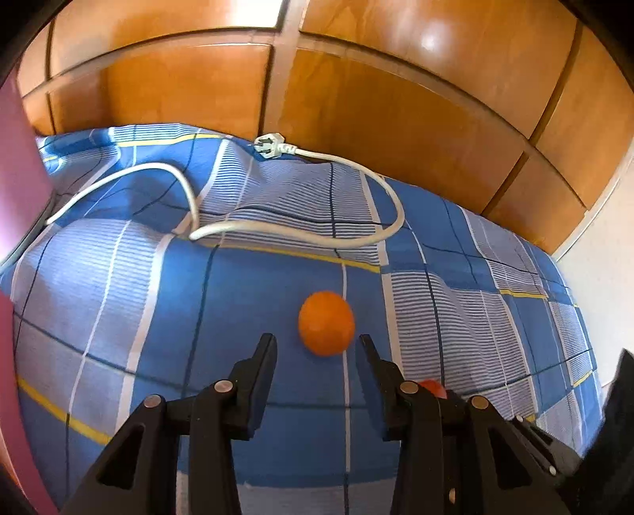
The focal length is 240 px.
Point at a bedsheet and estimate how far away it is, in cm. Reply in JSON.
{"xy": [126, 310], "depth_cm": 12.4}
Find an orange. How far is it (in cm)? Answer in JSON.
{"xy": [327, 319], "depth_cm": 13.6}
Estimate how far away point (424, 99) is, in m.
0.21
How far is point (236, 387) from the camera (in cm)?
7.6
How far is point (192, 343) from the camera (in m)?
0.13
